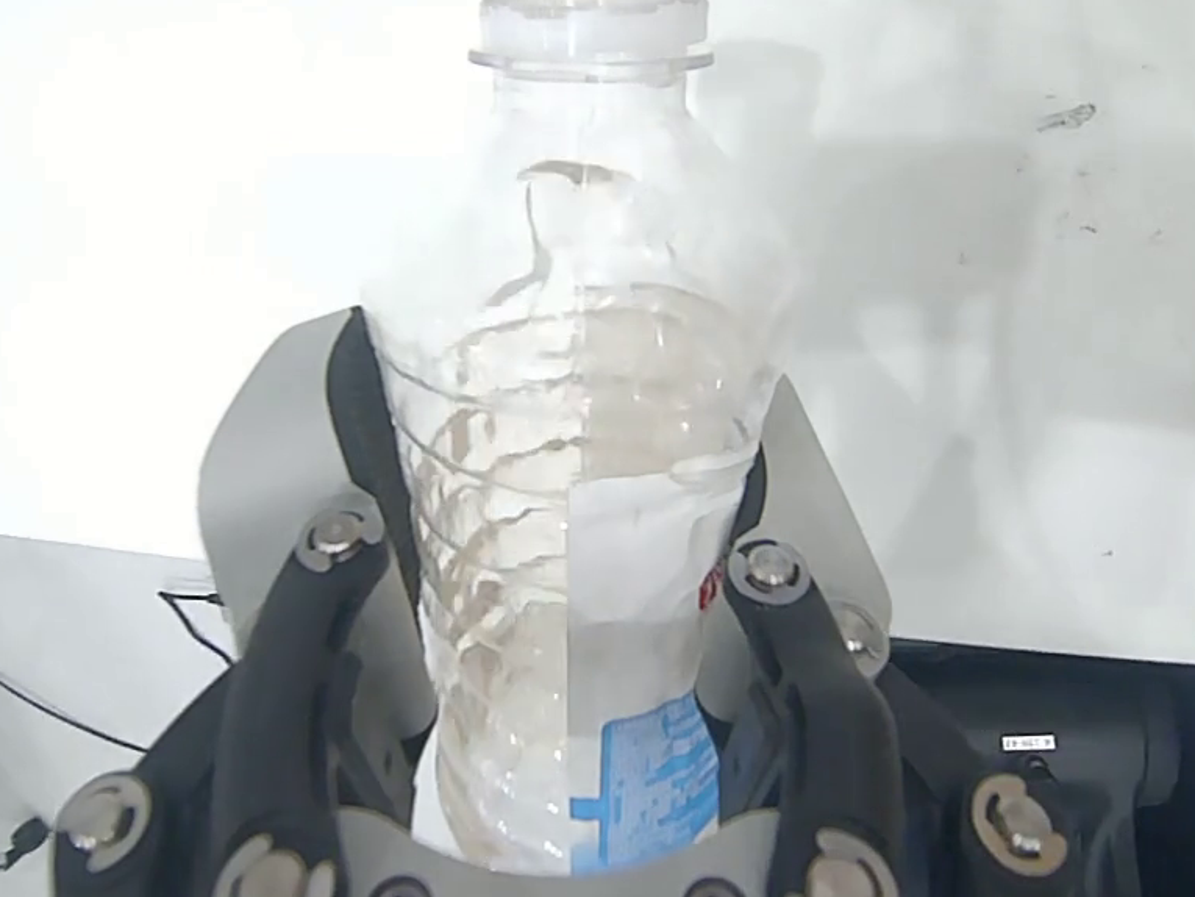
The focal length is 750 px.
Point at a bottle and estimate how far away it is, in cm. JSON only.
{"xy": [574, 349], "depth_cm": 8.5}
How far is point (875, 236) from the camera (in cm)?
19.2
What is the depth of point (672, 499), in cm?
9.4
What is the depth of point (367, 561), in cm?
8.2
